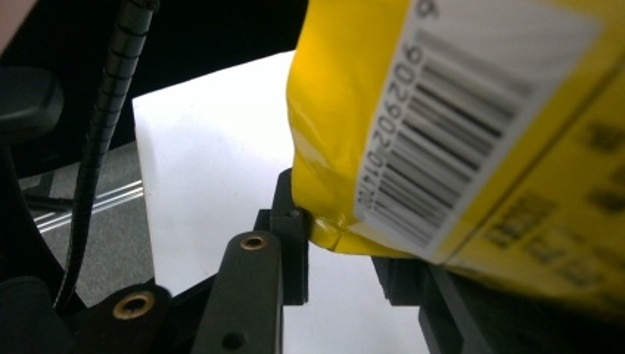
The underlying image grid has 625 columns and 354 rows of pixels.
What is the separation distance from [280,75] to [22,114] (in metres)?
0.232

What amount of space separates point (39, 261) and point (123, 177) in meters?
1.146

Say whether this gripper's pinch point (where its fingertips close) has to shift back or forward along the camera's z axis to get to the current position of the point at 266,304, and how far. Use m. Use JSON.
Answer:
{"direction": "back", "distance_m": 0.055}

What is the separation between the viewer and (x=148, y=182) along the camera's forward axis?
0.279m

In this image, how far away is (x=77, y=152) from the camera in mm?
1157

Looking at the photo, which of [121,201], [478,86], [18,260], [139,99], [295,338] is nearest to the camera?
[478,86]

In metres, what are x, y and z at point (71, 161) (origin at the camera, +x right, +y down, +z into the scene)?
(-0.891, -0.061, 1.180)

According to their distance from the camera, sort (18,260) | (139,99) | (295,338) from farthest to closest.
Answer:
(139,99) → (18,260) → (295,338)

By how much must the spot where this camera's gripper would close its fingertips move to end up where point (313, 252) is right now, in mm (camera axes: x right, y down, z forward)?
(-8, 43, 105)

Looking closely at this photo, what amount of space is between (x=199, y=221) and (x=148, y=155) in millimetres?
105

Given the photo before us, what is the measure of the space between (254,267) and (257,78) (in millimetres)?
331

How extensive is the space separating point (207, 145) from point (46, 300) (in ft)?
0.546

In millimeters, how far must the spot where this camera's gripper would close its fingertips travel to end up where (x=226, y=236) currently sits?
144

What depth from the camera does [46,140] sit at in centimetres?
108.3

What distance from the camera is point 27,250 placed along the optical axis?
27.7cm

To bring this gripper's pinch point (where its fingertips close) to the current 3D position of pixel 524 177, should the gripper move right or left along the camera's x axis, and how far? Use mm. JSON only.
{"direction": "right", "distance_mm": 18}

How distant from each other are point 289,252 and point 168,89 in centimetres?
35.6

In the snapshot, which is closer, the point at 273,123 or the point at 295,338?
the point at 295,338

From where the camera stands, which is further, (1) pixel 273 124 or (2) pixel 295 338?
(1) pixel 273 124

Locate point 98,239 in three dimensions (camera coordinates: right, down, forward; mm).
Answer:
(-743, 215, 1106)

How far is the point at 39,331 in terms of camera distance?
0.207 metres

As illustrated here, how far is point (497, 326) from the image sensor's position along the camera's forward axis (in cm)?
5.2

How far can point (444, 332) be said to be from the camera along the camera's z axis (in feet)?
0.228

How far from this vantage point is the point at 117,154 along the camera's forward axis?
1411mm

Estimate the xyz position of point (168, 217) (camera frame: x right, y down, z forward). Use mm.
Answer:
(-112, 31, 250)

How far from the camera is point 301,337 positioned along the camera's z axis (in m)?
0.182

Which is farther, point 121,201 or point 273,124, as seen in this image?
point 121,201
